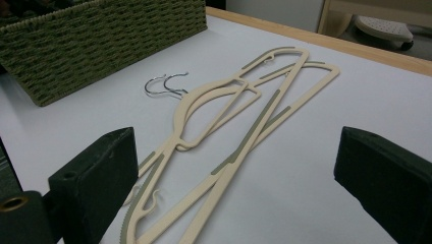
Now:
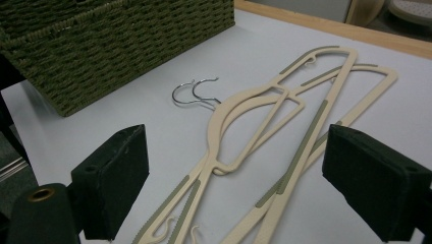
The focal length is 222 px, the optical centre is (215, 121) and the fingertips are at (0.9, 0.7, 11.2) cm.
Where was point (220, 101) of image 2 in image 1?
[187, 91]
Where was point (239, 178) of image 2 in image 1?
[200, 153]
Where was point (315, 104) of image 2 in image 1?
[269, 93]
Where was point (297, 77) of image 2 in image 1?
[256, 72]
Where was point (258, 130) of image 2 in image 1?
[218, 115]
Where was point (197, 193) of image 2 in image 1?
[160, 164]
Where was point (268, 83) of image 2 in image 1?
[231, 77]
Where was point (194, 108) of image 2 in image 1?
[163, 97]
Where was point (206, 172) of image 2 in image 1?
[170, 148]
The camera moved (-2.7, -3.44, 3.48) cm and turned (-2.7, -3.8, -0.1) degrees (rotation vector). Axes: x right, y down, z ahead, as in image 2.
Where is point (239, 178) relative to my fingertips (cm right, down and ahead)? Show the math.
Same point in image 1: (200, 153)
Lens distortion: small
Corrected for the turn = (200, 153) rotated by (2.7, 3.8, 0.1) degrees = (215, 142)
Shift in y = 142 - 178 = -36 px
Pixels from centre = 142 - 121 = 21 px
Depth = (focal length * move down - pixels from centre * move ahead) / shift = (222 * (-3.44) - 21 * 3.48) / (-36) = (-763.68 - 73.08) / (-36) = -836.76 / (-36) = 23.2 cm
Right of the camera = (x - centre x) * depth / focal length = (239 - 215) * 23.2 / 222 = 2.5 cm
Down from the camera = (y - centre y) * depth / focal length = (178 - 121) * 23.2 / 222 = 6.0 cm
Offset = (right, down, depth) - fingertips = (2.5, 6.0, 23.2) - (0.9, 0.7, 11.2) = (1.6, 5.3, 12.0) cm
Between the fingers? no
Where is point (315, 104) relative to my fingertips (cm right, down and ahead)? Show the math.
Same point in image 1: (269, 93)
Lens distortion: small
Corrected for the turn = (269, 93) rotated by (2.7, 3.8, 0.1) degrees = (285, 82)
Shift in x = 285 - 315 = -30 px
Pixels from centre = 285 - 215 = 70 px
Depth = (focal length * move right - pixels from centre * move ahead) / shift = (222 * (-2.7) - 70 * 3.48) / (-30) = (-599.4 - 243.6) / (-30) = -843 / (-30) = 28.1 cm
Right of the camera = (x - centre x) * depth / focal length = (315 - 215) * 28.1 / 222 = 12.7 cm
Down from the camera = (y - centre y) * depth / focal length = (104 - 121) * 28.1 / 222 = -2.2 cm
Offset = (right, down, depth) - fingertips = (12.7, -2.2, 28.1) - (0.9, 0.7, 11.2) = (11.8, -2.9, 16.9) cm
Between the fingers? no
